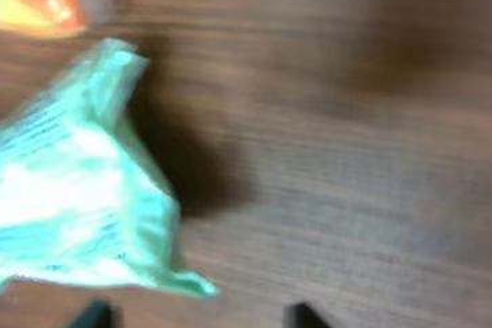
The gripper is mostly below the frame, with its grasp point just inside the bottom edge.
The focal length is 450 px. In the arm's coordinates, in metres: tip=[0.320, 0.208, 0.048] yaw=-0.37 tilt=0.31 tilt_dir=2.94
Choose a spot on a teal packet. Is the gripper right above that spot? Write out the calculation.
Teal packet: pixel (34, 193)
Going straight down, the gripper lands at: (264, 194)
Error right in the picture ≈ -0.063 m
Error up in the picture ≈ 0.005 m
Picture right, in the arm's axes = (cos(yaw), sin(yaw)) = (cos(-0.37), sin(-0.37)) = (0.932, -0.362)
Picture up, in the arm's axes = (-sin(yaw), cos(yaw)) = (0.362, 0.932)
Move = error right * picture right + error up * picture up = -0.063 * (0.932, -0.362) + 0.005 * (0.362, 0.932) = (-0.057, 0.027) m
Target = tip + move = (0.320, 0.208) + (-0.057, 0.027) = (0.263, 0.235) m
Distance to move = sqrt((-0.057)^2 + 0.027^2) = 0.063 m
Lined up (within 0.02 m)? 0.063 >= 0.02, so no
